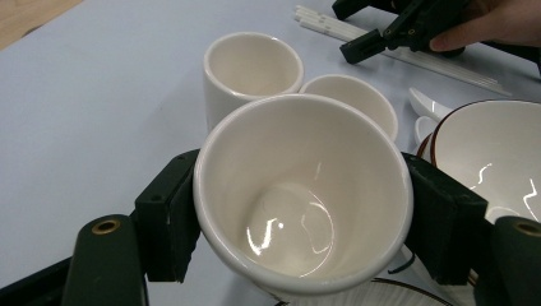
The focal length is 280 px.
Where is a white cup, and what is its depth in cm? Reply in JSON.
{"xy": [254, 68], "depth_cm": 20.0}
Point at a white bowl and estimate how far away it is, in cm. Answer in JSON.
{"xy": [481, 147], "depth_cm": 16.6}
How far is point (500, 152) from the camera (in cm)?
16.7
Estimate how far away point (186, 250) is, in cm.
7.7
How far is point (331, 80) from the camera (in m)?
0.176
